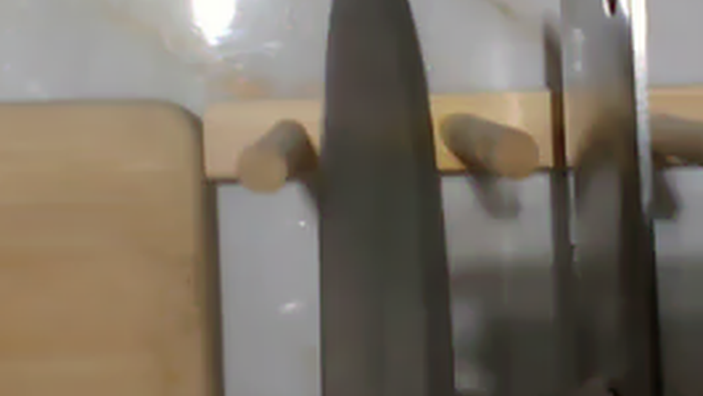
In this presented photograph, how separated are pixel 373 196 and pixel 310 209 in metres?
0.041

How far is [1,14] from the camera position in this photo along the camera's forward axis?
0.288 meters

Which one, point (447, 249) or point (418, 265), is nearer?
point (418, 265)

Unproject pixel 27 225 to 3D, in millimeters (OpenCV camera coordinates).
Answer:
(-72, 6, 272)

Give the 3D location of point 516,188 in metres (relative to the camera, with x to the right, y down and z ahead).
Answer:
(0.041, -0.002, 0.292)

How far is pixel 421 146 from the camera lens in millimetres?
261

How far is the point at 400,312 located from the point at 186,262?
0.167 feet

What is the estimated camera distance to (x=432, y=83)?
291 millimetres

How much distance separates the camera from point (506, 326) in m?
0.292

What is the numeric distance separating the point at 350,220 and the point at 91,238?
6.2 centimetres

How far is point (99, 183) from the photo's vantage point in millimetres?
272

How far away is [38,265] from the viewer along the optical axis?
0.272 metres

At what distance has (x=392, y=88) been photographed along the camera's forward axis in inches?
10.05

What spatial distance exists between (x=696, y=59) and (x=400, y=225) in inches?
3.63

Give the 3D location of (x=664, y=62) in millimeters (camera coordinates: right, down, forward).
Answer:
(78, -34, 292)

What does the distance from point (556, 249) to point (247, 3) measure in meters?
0.097

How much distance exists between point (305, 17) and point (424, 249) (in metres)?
0.068

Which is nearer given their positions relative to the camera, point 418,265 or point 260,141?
point 418,265

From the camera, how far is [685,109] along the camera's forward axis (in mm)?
287

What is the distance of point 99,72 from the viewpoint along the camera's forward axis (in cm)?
28.9

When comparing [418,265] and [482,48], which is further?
[482,48]
